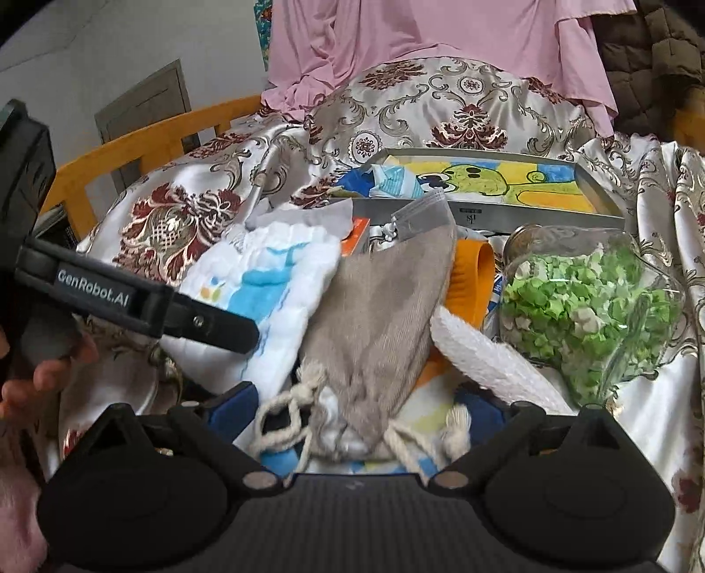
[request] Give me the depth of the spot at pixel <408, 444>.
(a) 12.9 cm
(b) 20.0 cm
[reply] a
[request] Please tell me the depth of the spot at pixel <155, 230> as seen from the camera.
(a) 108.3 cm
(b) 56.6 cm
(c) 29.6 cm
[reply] c
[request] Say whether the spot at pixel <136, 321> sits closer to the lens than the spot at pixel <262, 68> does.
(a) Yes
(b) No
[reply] a
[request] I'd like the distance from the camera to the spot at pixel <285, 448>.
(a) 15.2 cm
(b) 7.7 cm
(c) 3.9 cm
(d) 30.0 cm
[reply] a
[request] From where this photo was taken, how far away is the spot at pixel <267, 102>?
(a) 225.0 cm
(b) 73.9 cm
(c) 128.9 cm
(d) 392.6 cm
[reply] b
